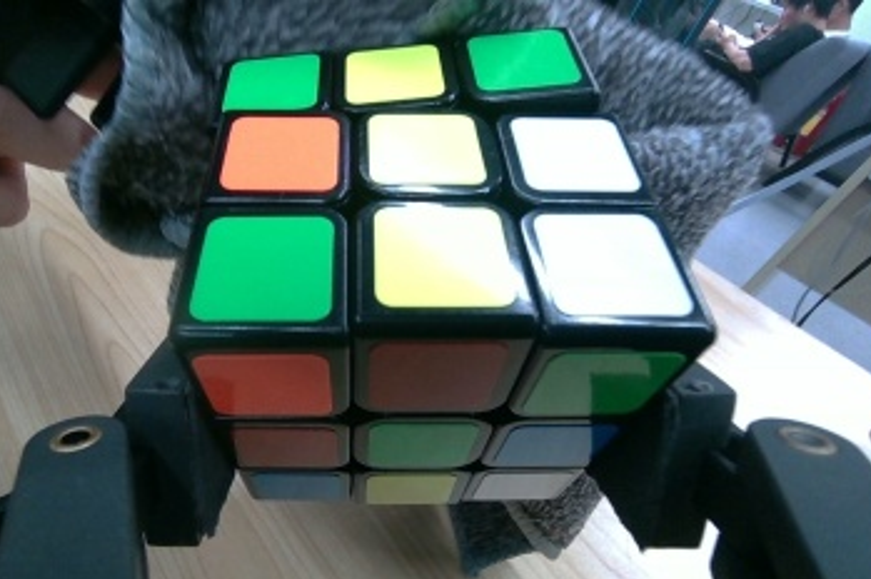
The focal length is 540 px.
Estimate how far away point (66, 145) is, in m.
0.159
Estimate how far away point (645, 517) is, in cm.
7.7
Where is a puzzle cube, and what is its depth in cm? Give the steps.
Position in the image: (430, 235)
Endpoints: (176, 300), (673, 251)
Size in pixels = sqrt((673 - 176)**2 + (300 - 251)**2) = 499 px
Actual size ~ 6.2 cm
Distance = focal length * actual size / size in pixels = 540 * 6.2 / 499 = 6.7 cm
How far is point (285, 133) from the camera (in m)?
0.079
